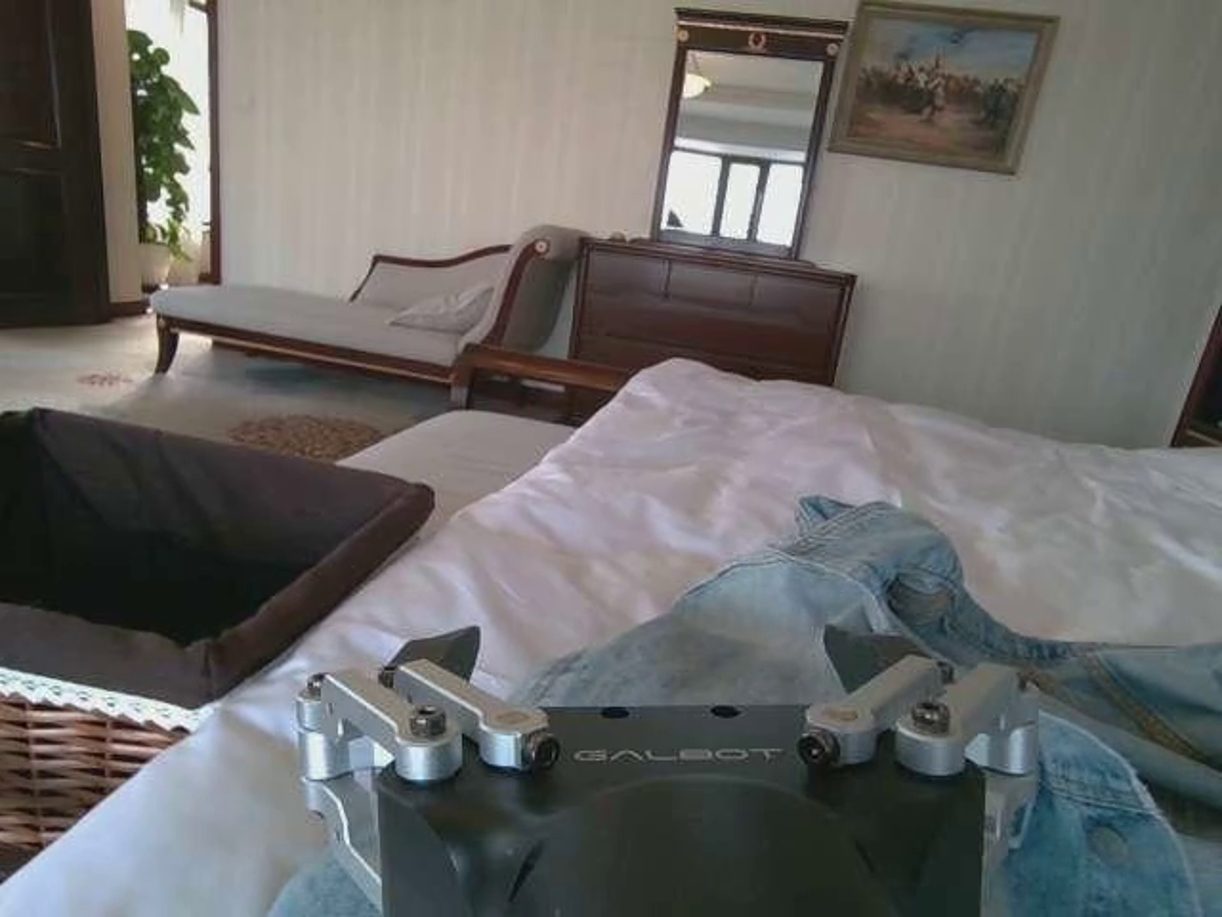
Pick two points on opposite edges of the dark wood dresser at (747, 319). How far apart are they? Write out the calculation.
Physical size: about 113.5 cm
Edge pixels: (576, 297), (843, 332)
Apparent size = sqrt((843 - 576)^2 + (332 - 297)^2) = 269 px
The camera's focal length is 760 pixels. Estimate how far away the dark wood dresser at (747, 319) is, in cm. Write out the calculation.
Distance from the camera = focal length * physical size / apparent size = 760 * 113.5 / 269 = 320.7 cm
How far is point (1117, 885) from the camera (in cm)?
34.0
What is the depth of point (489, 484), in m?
1.33
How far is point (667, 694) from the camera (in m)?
0.31
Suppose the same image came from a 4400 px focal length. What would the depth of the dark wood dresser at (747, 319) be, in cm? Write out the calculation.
Distance from the camera = focal length * physical size / apparent size = 4400 * 113.5 / 269 = 1856.5 cm
